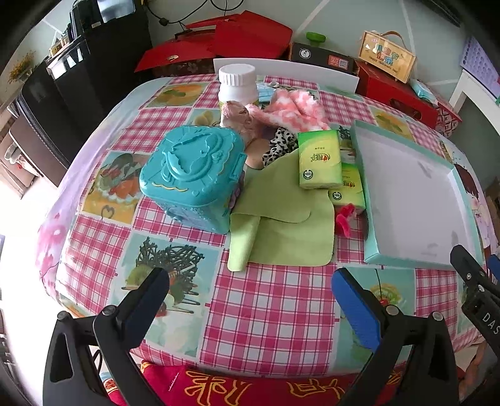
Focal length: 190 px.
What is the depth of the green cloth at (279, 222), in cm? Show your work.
True size ≈ 10.7 cm
Opposite edges: (276, 160), (282, 265)
Apparent size = √((282 - 276)² + (265 - 160)²) = 105 px
Distance from the camera = focal length · true size / apparent size = 190 · 10.7 / 105 = 19.4 cm
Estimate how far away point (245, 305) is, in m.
0.168
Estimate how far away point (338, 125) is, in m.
0.292
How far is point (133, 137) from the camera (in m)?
0.282
